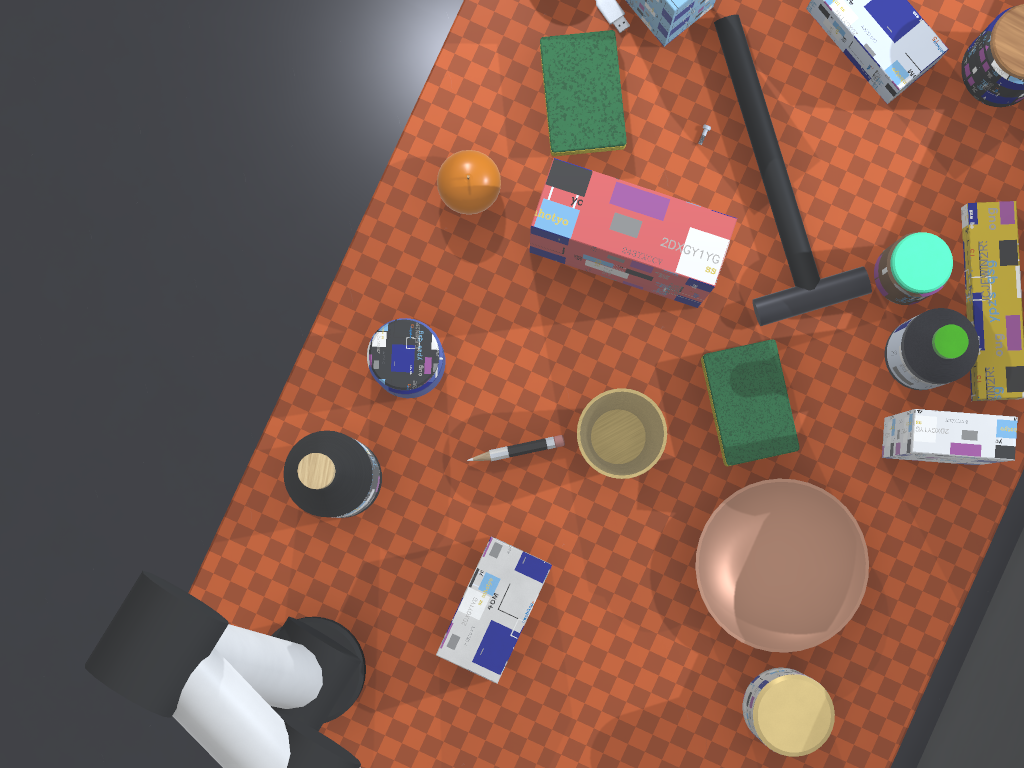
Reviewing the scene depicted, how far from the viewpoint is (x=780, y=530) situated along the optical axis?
2290 mm

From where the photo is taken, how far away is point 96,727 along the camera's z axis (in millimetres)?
3178

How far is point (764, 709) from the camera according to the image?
7.137 ft

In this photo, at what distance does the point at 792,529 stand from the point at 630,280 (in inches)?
11.15

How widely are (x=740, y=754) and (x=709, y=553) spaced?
19.3 centimetres

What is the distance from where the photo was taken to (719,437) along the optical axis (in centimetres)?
228.3

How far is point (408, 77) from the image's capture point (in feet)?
10.587

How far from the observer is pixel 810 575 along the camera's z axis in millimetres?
2288

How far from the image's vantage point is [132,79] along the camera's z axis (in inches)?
127.08

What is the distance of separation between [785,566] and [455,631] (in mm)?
326

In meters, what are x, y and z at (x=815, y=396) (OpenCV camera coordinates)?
(0.290, 0.012, 2.302)

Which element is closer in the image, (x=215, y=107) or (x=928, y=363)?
(x=928, y=363)

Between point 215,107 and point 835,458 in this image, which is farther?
point 215,107

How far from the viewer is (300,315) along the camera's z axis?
320.9 cm

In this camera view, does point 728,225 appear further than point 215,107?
No

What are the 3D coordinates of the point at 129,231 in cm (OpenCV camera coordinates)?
(-51.0, -20.3, 321.6)

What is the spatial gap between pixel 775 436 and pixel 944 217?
0.271 meters

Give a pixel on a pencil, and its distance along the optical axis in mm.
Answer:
[521, 449], 2290 mm
